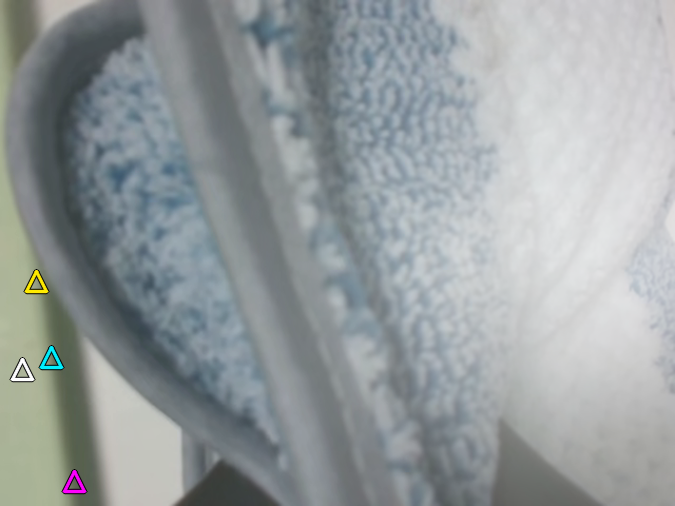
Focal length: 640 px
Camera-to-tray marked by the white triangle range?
20.2 centimetres
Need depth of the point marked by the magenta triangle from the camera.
19.8 centimetres
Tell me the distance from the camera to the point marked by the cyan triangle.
20.4 centimetres
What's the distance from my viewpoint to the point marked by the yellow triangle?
20.8 centimetres
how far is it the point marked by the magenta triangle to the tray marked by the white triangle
3.8 centimetres
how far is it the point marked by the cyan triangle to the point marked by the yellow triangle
2.5 centimetres
